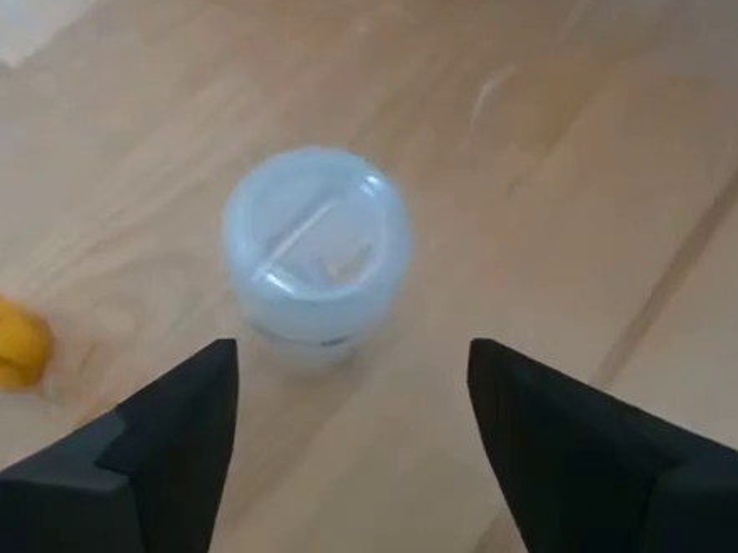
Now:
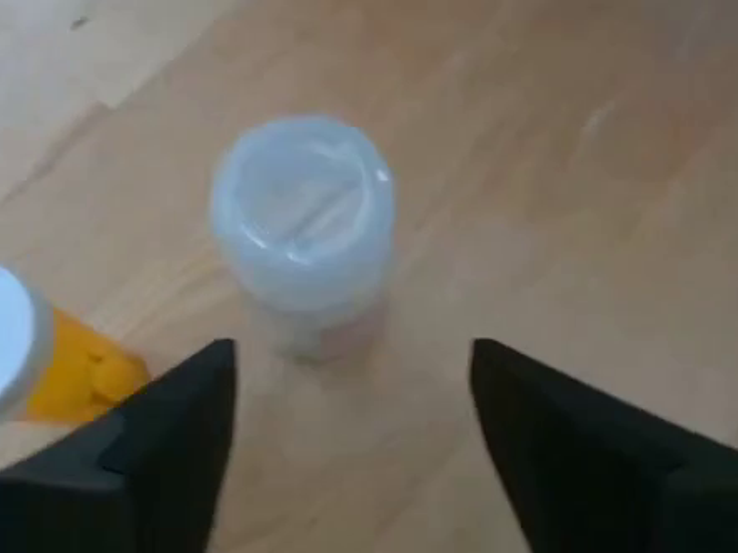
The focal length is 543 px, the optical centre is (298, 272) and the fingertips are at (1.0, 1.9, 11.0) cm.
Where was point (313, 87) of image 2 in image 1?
[224, 53]
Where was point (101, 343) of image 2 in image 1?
out of view
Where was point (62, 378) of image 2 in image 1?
out of view
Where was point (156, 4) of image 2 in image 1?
out of view
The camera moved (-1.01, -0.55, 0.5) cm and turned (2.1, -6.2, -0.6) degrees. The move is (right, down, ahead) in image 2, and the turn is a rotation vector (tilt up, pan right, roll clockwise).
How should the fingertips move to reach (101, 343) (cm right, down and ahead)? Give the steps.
Same point in image 1: out of view, so can't triangulate
Depth ≈ 12.1 cm
Right of the camera = (x − centre x) × depth / focal length = (101 − 298) × 12.1 / 543 = -4.4 cm
Down from the camera = (y − centre y) × depth / focal length = (343 − 272) × 12.1 / 543 = 1.6 cm
From the fingertips = (right, down, depth) − fingertips = (-4.4, 1.6, 12.1) − (1.0, 1.9, 11.0) = (-5.4, -0.3, 1.1) cm
Is that point where the fingertips would close? no
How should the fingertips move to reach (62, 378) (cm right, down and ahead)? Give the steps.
Same point in image 1: out of view, so can't triangulate
Depth ≈ 10.0 cm
Right of the camera = (x − centre x) × depth / focal length = (62 − 298) × 10.0 / 543 = -4.3 cm
Down from the camera = (y − centre y) × depth / focal length = (378 − 272) × 10.0 / 543 = 2.0 cm
From the fingertips = (right, down, depth) − fingertips = (-4.3, 2.0, 10.0) − (1.0, 1.9, 11.0) = (-5.3, 0.1, -1.0) cm
Is that point where the fingertips would close? no
